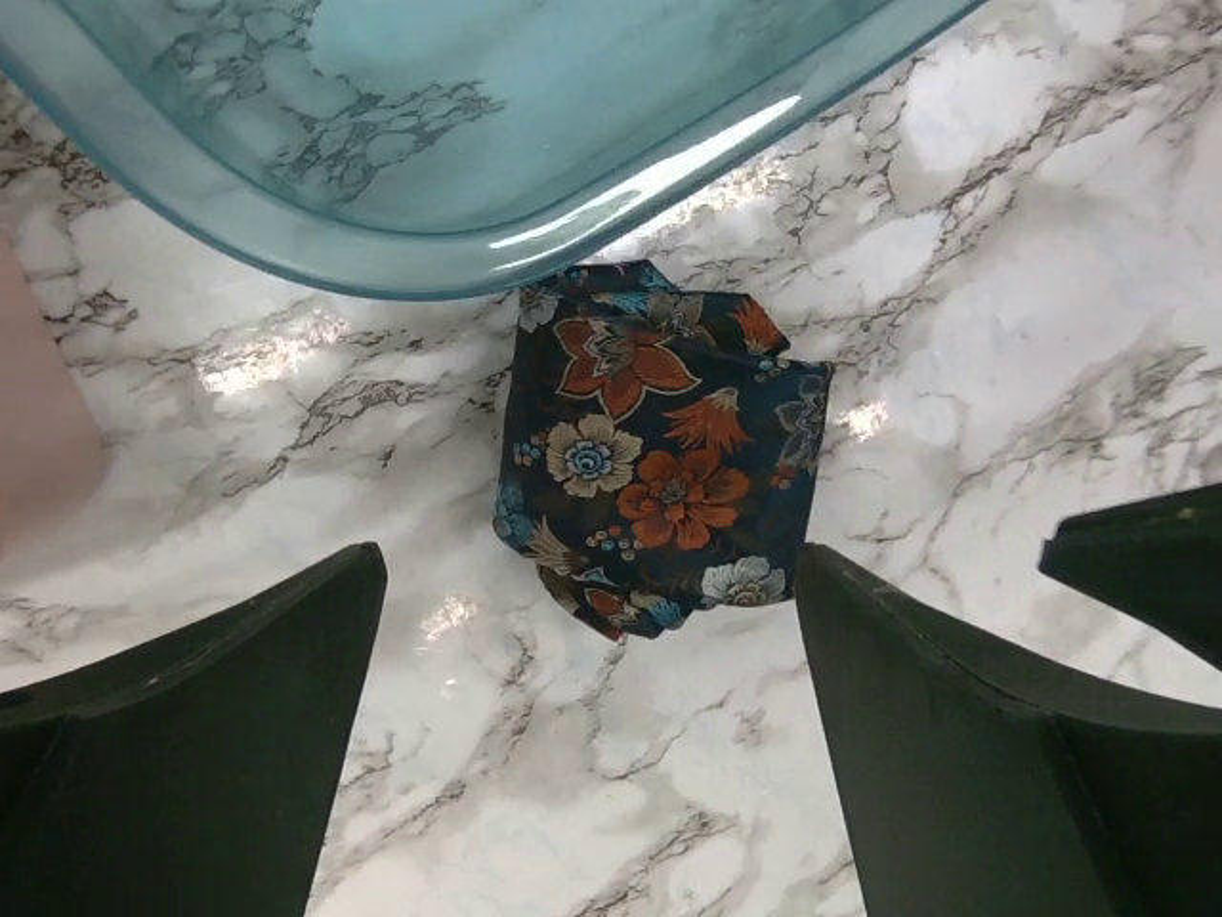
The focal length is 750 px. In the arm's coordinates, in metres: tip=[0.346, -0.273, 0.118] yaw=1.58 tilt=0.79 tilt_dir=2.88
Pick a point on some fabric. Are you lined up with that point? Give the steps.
Fabric: pixel (663, 430)
Going straight down, the gripper lands at: (541, 514)
Gap right in the picture ≈ 0.028 m
Gap up in the picture ≈ 0.023 m
Picture right, in the arm's axes = (cos(yaw), sin(yaw)) = (cos(1.58), sin(1.58)) = (-0.009, 1.000)
Picture up, in the arm's axes = (-sin(yaw), cos(yaw)) = (-1.000, -0.009)
Move = gap right * picture right + gap up * picture up = 0.028 * (-0.009, 1.000) + 0.023 * (-1.000, -0.009) = (-0.023, 0.028) m
New position = tip + move = (0.346, -0.273) + (-0.023, 0.028) = (0.323, -0.245) m
Distance to move = sqrt((-0.023)^2 + 0.028^2) = 0.036 m
Lined up (within 0.02 m)? 0.036 >= 0.02, so no
